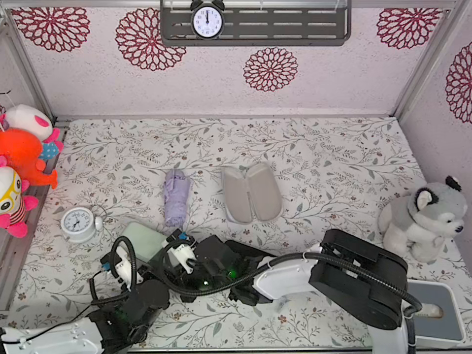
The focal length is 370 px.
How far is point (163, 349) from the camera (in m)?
0.80
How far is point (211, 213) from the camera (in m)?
1.01
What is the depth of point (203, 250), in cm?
72.1
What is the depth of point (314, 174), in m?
1.10
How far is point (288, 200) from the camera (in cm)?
103.8
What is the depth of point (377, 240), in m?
0.96
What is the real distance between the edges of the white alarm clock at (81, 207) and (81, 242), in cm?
9.3
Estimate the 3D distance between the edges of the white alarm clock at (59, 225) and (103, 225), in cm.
10.9
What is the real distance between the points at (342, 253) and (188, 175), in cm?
60.7
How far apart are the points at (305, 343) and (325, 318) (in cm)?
7.7
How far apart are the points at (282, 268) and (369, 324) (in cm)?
15.2
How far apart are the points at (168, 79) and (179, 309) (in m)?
0.68
